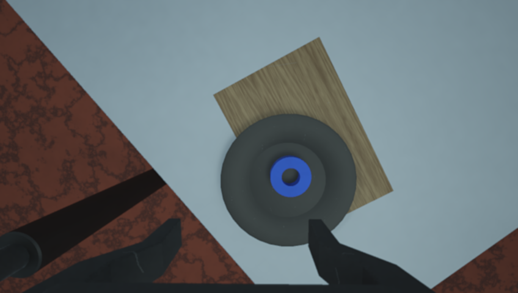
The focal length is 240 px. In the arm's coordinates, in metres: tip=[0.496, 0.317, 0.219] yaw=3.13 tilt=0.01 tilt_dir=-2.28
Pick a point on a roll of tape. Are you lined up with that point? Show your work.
Roll of tape: pixel (295, 185)
Going straight down, the gripper lands at: (256, 151)
Offset right in the image ≈ 0.067 m
Offset up in the image ≈ -0.057 m
Image right, in the arm's axes = (cos(yaw), sin(yaw)) = (cos(3.13), sin(3.13)) = (-1.000, 0.012)
Image up, in the arm's axes = (-sin(yaw), cos(yaw)) = (-0.012, -1.000)
Move = offset right * image right + offset up * image up = 0.067 * (-1.000, 0.012) + (-0.057) * (-0.012, -1.000) = (-0.066, 0.058) m
Target = tip + move = (0.496, 0.317) + (-0.066, 0.058) = (0.430, 0.375) m
Length of the move = sqrt((-0.066)^2 + 0.058^2) = 0.088 m
Lined up (within 0.02 m)? 0.088 >= 0.02, so no
